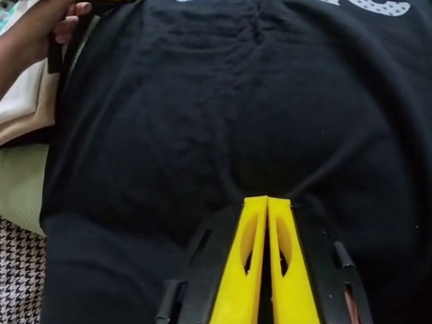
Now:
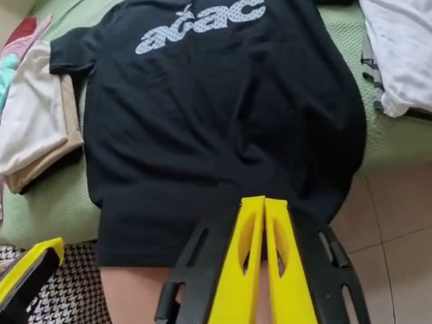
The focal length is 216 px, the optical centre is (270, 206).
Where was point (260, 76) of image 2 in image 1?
[384, 128]
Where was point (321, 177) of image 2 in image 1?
out of view
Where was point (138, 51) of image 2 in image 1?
out of view
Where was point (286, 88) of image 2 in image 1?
[422, 176]
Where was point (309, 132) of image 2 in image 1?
[422, 275]
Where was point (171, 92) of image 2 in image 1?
[201, 84]
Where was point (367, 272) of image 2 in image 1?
out of view
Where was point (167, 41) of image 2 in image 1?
out of view
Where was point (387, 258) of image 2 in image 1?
out of view
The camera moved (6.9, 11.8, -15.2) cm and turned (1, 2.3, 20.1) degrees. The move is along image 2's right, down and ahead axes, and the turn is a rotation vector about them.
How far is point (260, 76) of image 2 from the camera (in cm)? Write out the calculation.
In image 1: (384, 128)
Lens distortion: too large to triangulate
Estimated depth: about 29.6 cm
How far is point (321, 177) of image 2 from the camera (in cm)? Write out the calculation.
In image 1: out of view, so can't triangulate
Estimated depth: about 32.6 cm
